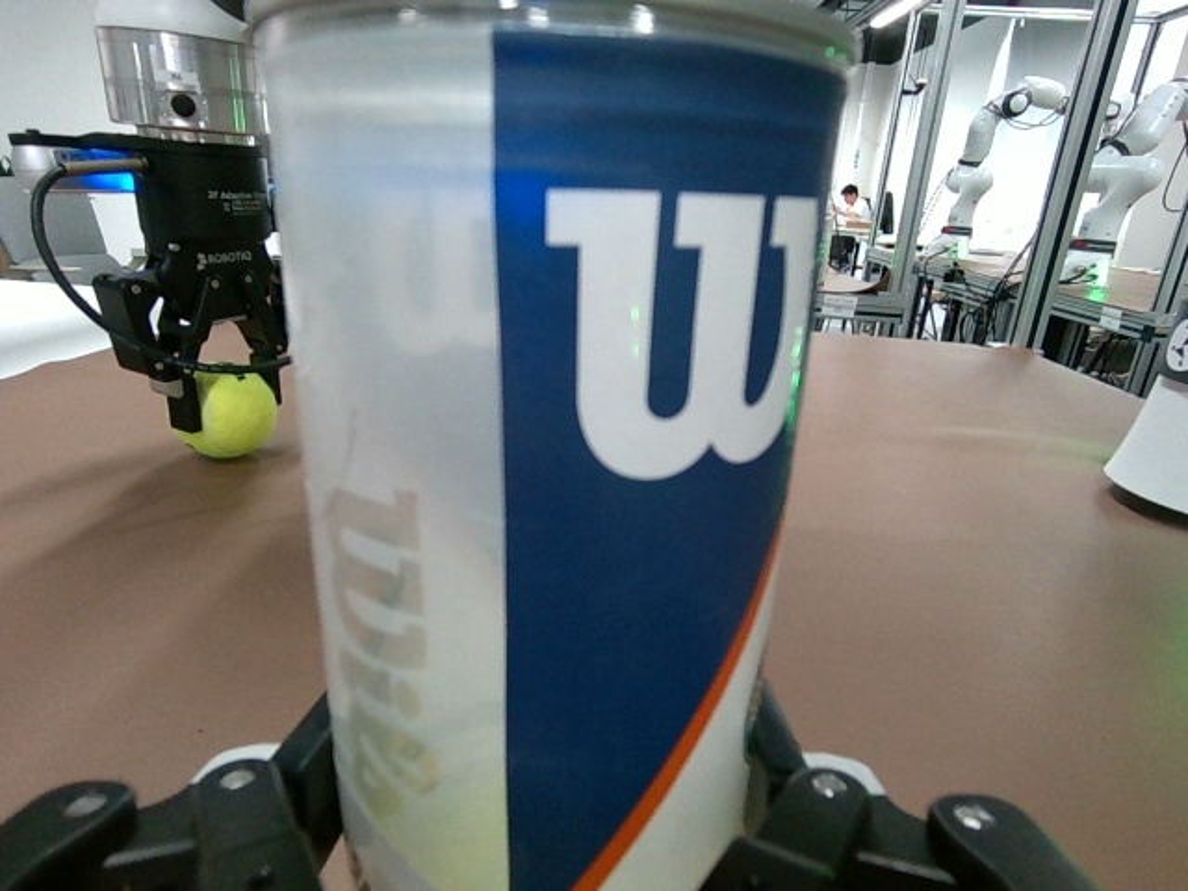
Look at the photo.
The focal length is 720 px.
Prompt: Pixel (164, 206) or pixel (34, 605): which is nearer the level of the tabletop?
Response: pixel (34, 605)

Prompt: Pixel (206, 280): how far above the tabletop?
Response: 130 mm

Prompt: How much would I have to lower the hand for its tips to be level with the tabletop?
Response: 79 mm

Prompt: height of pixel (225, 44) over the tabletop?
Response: 254 mm

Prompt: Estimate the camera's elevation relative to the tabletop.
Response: 195 mm

